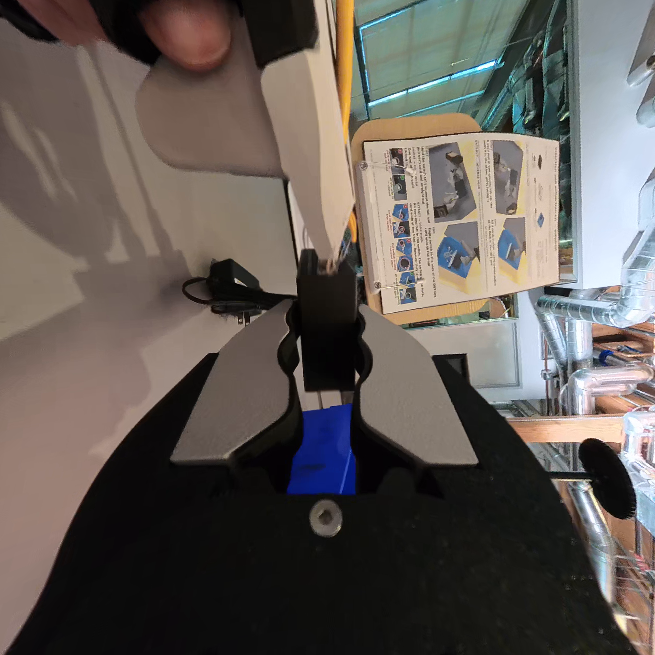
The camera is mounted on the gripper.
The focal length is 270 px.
proximity winner the surface at [256, 205] vs the surface at [404, 63]:
The surface at [256, 205]
depth at the surface at [174, 104]:
7.8 centimeters
estimated depth of the surface at [640, 40]:
202.1 centimeters
farther from viewpoint the surface at [176, 270] vs the surface at [238, 333]:
The surface at [176, 270]
Euclidean the surface at [174, 104]–the surface at [640, 40]:
366.9 centimeters
